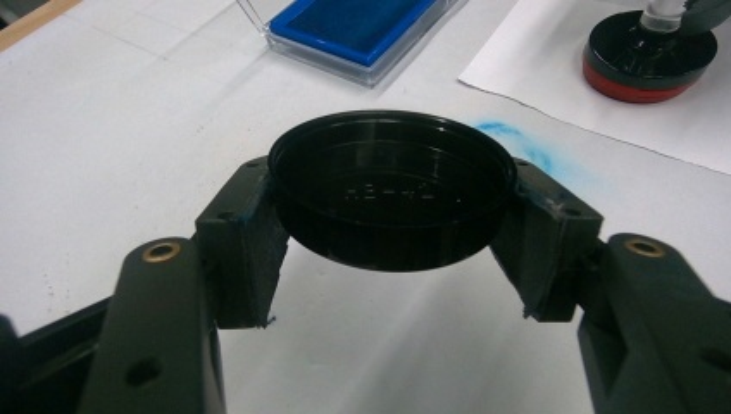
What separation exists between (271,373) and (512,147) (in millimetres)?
146

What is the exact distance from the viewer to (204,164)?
20.4cm

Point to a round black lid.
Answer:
[392, 185]

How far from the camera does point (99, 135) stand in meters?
0.23

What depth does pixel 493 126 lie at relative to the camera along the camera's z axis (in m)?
0.19

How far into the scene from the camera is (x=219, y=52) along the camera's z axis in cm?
26.0

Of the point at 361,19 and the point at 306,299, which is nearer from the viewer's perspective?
the point at 306,299

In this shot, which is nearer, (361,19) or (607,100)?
(607,100)

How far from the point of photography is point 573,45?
0.21 metres

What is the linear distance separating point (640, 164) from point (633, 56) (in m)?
0.05

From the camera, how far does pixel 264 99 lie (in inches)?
8.90

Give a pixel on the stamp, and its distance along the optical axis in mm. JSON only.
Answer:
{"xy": [652, 52], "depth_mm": 168}

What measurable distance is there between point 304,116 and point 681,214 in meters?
0.18

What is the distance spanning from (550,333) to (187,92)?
0.24 m

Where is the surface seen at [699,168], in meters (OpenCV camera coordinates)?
(0.143, -0.017, 0.160)

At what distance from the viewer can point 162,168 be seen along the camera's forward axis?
0.21 meters

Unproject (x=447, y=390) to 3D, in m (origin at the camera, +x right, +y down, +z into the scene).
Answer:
(0.028, 0.064, 0.129)

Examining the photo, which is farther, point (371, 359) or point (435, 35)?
point (435, 35)

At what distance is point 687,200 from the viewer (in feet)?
0.50
